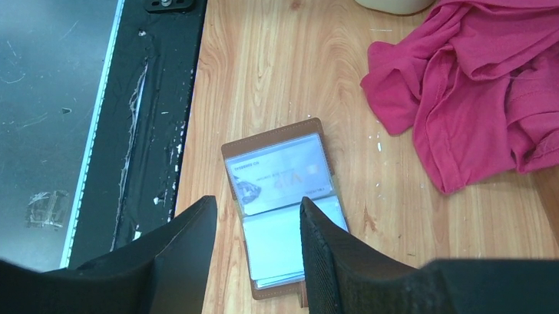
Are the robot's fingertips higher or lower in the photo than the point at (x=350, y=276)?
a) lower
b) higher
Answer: b) higher
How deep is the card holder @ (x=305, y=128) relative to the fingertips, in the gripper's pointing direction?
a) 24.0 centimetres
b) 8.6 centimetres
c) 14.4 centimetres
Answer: c) 14.4 centimetres
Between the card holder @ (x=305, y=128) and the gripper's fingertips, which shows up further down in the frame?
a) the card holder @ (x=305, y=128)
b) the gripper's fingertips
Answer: b) the gripper's fingertips
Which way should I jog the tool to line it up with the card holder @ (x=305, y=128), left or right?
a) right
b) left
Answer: a) right
